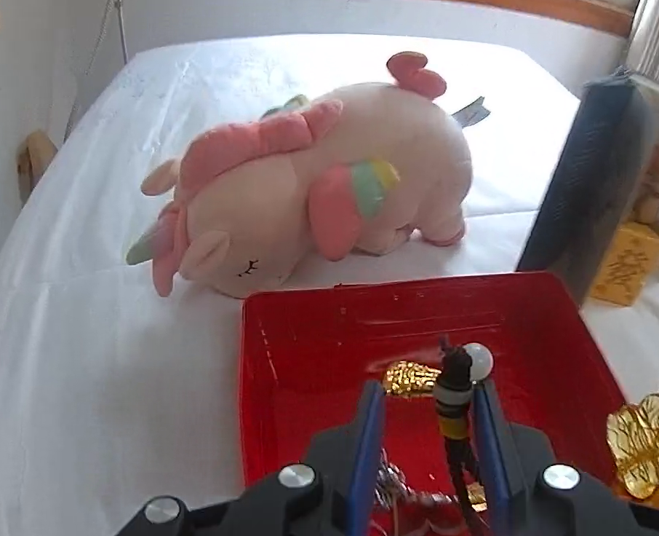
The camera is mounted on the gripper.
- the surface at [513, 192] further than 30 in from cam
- No.
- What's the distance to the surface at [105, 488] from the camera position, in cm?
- Approximately 27.8 cm.
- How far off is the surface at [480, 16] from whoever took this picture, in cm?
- Approximately 154.9 cm.
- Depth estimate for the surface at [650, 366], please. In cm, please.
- Approximately 33.4 cm.
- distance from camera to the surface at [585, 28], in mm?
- Approximately 1559 mm.
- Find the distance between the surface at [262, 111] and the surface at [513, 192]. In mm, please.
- Approximately 405 mm.
